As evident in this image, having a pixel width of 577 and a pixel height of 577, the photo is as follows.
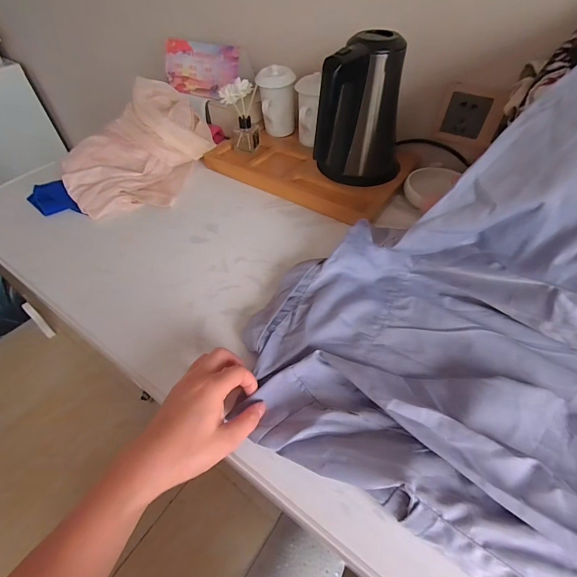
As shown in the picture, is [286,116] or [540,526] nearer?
[540,526]

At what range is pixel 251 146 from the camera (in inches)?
24.90

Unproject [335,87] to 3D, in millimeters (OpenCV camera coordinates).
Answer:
(65, -276, 428)

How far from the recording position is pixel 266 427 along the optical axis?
0.30 meters

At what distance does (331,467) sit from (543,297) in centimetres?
27.6

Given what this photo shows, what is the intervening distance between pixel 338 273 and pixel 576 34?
15.21 inches

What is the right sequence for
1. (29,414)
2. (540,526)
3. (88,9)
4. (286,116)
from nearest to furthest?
(540,526)
(286,116)
(29,414)
(88,9)

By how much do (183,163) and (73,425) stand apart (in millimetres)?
1028

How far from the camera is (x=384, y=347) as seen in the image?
369 millimetres

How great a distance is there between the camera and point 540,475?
9.97 inches

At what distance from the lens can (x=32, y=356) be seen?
119.4cm

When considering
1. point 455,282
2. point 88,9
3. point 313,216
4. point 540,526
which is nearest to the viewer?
point 540,526

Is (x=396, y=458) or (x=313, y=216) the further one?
(x=313, y=216)

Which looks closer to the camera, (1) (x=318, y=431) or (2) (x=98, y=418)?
(1) (x=318, y=431)

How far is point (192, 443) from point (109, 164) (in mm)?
518

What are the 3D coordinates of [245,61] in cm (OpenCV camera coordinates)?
(-9.2, -48.0, 65.8)

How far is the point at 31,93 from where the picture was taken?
1.35 meters

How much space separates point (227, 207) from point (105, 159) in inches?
9.13

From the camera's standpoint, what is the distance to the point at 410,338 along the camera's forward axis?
0.38 meters

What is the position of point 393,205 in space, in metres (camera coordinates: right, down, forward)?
(0.189, -0.150, 0.561)

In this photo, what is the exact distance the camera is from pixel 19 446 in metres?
1.03

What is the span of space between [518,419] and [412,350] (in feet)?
0.37

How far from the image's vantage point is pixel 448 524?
9.34 inches
